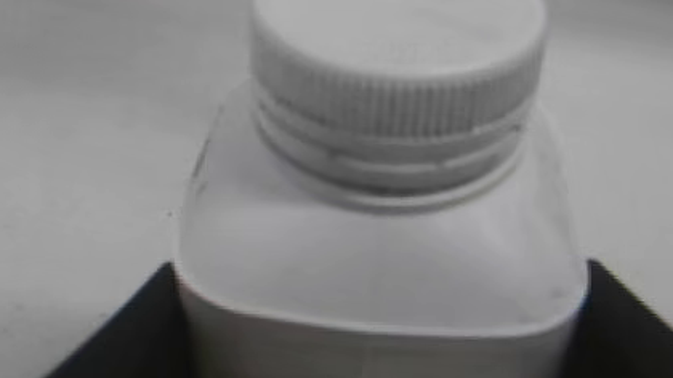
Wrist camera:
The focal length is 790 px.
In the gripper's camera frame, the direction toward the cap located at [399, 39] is up.
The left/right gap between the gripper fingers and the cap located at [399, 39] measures 0.2 centimetres to the right.
